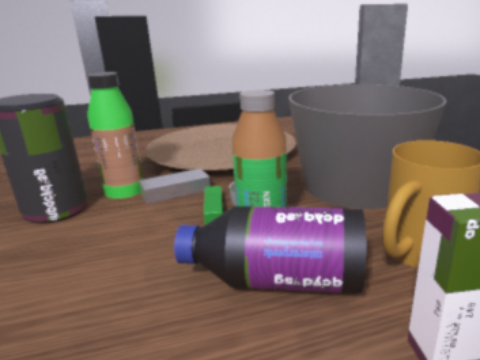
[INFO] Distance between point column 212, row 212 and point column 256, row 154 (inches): 3.5
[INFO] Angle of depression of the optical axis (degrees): 22
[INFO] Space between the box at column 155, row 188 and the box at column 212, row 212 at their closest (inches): 0.6
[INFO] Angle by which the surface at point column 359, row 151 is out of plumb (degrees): 10
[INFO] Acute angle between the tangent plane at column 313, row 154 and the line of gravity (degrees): 11
